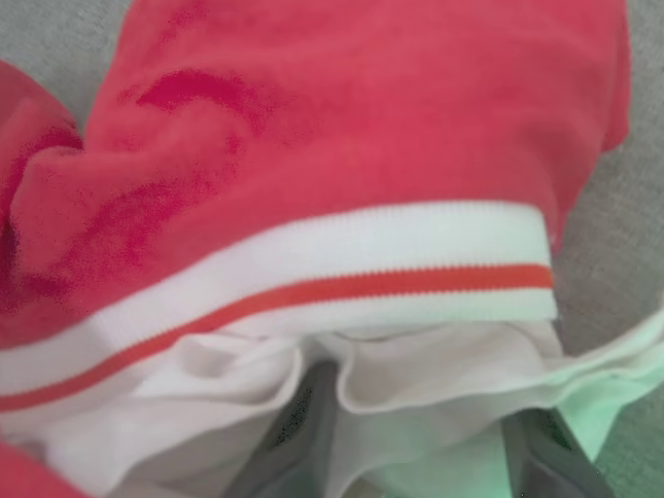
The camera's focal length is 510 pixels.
Where along the depth axis is the garment at <367, 104>, counting from the camera? -> The garment at <367, 104> is at a depth of 0.090 metres.
Where along the depth axis is pixel <640, 7>, counting from the camera? -> Pixel <640, 7> is at a depth of 0.129 metres.
Where along the depth axis is pixel <504, 141>, counting from the camera? -> Pixel <504, 141> is at a depth of 0.086 metres.
Where along the depth axis is pixel <139, 147>, counting from the camera? -> Pixel <139, 147> is at a depth of 0.109 metres.
Where along the depth axis is pixel <319, 272>, counting from the camera? -> Pixel <319, 272> is at a depth of 0.092 metres.
